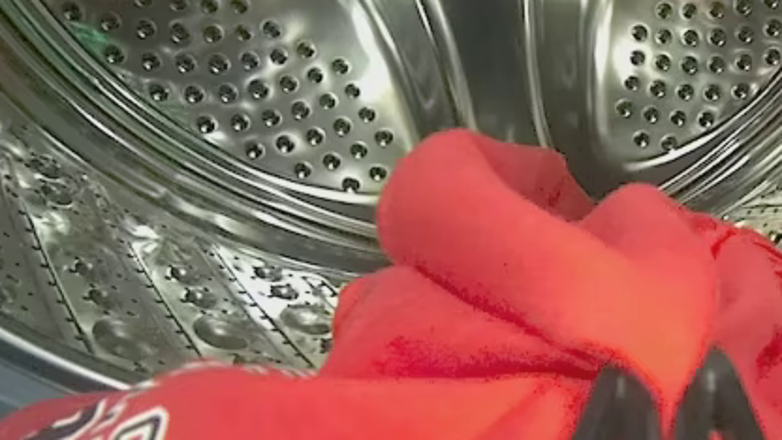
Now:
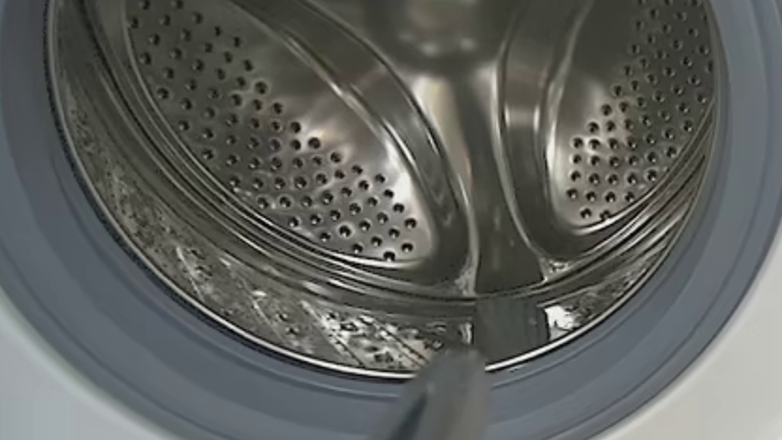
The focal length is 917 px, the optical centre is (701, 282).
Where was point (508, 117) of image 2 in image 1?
out of view
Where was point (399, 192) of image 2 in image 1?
[369, 90]
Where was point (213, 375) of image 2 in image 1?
out of view
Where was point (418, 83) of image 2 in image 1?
out of view
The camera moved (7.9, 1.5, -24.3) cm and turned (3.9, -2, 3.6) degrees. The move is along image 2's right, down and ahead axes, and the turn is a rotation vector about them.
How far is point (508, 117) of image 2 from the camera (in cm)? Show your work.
Same point in image 1: out of view, so can't triangulate
Depth by eye ≈ 72.4 cm
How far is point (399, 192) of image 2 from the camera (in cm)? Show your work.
Same point in image 1: (369, 90)
Lens distortion: small
Corrected for the turn = (369, 90) rotated by (-3.9, 2, -3.6) degrees = (399, 176)
Parallax in y = 176 - 192 = -16 px
Pixels from centre = 176 - 282 = -106 px
Depth = (focal length · move down - pixels from centre · move ahead) / parallax = (917 · 1.5 - (-106) · (-24.3)) / (-16) = (1375.5 - 2575.8) / (-16) = -1200.3 / (-16) = 75.0 cm
